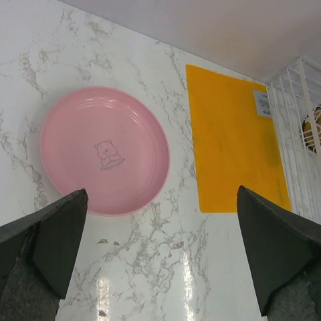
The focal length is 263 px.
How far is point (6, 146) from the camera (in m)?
0.338
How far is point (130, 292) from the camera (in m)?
0.368
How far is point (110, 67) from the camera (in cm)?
45.7
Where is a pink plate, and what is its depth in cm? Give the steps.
Pixel: (104, 150)
Edges: (47, 115), (163, 185)
Apparent size = sqrt((163 - 47)^2 + (185 - 115)^2) = 135 px
True size: about 19.5 cm
Distance from the camera = focal length * true size / apparent size = 263 * 19.5 / 135 = 38.0 cm
